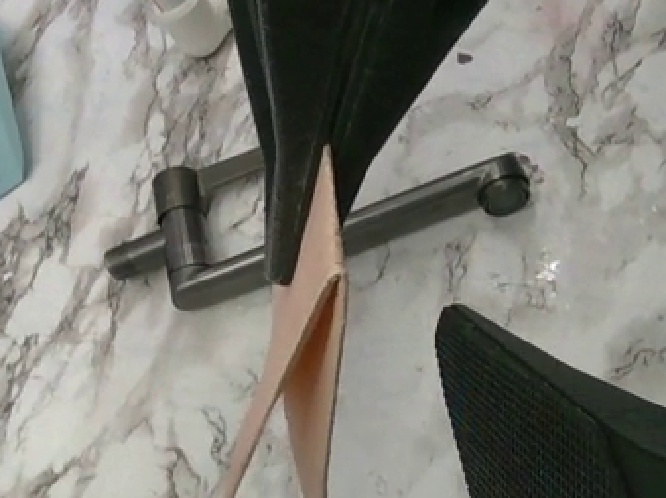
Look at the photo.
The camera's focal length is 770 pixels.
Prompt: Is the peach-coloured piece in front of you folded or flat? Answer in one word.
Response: Folded

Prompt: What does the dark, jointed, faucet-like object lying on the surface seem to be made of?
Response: Dark metal

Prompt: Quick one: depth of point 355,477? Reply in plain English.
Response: From the lens, point 355,477 is about 36.5 cm away.

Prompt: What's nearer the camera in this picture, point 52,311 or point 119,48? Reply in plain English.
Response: When point 52,311 and point 119,48 are compared by distance to the camera, the closer is point 52,311.

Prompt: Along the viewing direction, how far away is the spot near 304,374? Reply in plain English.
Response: Along the camera's viewing axis, the spot near 304,374 is 16.6 cm out.

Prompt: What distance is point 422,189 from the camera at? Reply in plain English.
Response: In camera coordinates, point 422,189 has a depth of 39.2 cm.

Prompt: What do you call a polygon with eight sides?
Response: An octagon

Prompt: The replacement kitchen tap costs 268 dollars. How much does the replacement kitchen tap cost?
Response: The replacement kitchen tap costs 268 dollars.

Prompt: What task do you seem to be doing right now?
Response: Holding or moving a thin peach-coloured piece

